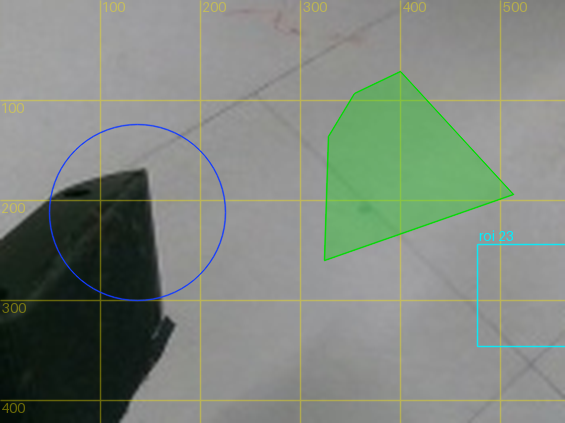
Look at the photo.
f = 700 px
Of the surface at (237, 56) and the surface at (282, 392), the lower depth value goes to the surface at (282, 392).
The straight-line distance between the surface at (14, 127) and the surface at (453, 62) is 109 millimeters.
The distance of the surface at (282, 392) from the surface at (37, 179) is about 75 millimeters.
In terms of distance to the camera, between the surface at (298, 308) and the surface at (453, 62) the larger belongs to the surface at (453, 62).
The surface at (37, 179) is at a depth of 165 millimeters.
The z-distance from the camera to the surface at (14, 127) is 174 millimeters.
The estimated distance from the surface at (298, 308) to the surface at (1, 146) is 79 millimeters.
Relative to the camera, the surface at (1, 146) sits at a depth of 171 millimeters.
